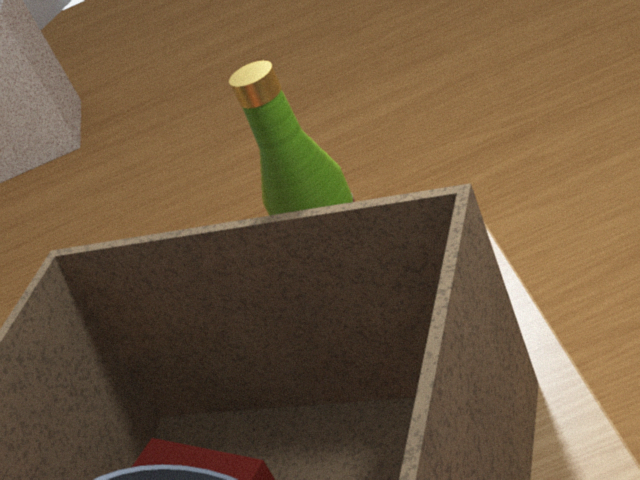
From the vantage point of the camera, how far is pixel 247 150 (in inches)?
120.58

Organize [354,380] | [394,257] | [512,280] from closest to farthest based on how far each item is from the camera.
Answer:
1. [394,257]
2. [354,380]
3. [512,280]

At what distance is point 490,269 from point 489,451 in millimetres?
111

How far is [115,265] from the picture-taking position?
679 millimetres

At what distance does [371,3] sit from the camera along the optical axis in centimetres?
358.3

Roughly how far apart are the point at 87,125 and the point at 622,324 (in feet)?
7.536

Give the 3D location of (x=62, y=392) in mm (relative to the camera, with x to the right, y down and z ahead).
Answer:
(-173, 102, 674)

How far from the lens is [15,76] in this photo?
3.337m

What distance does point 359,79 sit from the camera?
3.160 m

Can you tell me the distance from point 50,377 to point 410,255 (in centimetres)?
25.3

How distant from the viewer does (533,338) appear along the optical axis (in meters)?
0.705

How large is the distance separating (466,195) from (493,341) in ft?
0.280

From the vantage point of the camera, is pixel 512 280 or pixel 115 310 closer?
pixel 115 310

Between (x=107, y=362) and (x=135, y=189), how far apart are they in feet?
8.050

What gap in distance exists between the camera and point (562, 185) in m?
2.366

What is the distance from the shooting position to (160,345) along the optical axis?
723 millimetres

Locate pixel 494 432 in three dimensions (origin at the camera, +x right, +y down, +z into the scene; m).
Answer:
(0.096, 0.106, 0.551)

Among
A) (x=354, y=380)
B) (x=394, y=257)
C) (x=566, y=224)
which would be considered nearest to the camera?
(x=394, y=257)

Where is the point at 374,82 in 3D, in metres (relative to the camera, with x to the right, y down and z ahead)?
(0.169, -0.488, 3.108)

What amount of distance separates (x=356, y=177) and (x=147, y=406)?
6.536 ft

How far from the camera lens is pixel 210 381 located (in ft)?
2.419

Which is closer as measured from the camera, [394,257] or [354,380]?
[394,257]
